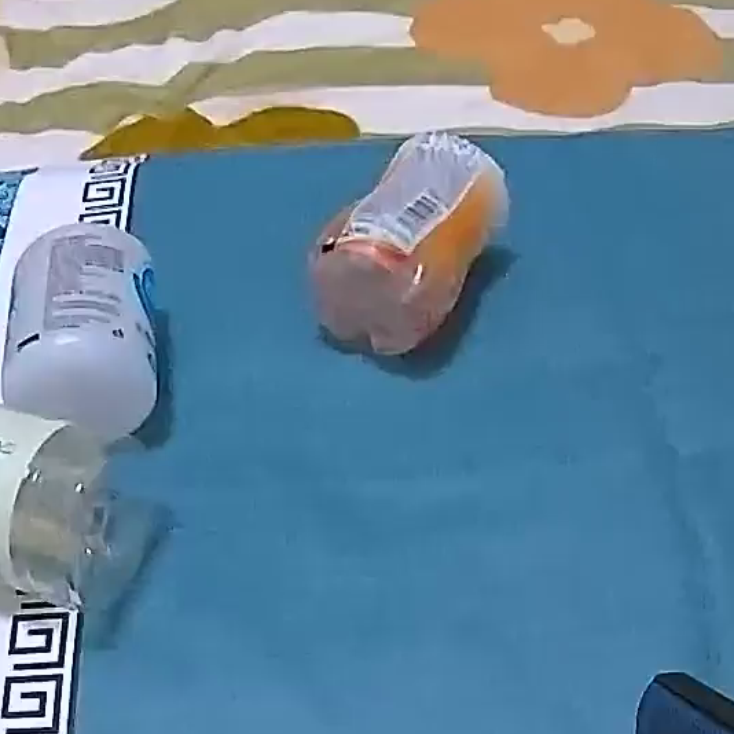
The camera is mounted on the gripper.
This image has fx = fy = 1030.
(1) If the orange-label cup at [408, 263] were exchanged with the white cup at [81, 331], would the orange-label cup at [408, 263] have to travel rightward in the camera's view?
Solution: no
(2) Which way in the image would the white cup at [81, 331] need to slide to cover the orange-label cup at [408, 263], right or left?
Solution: right
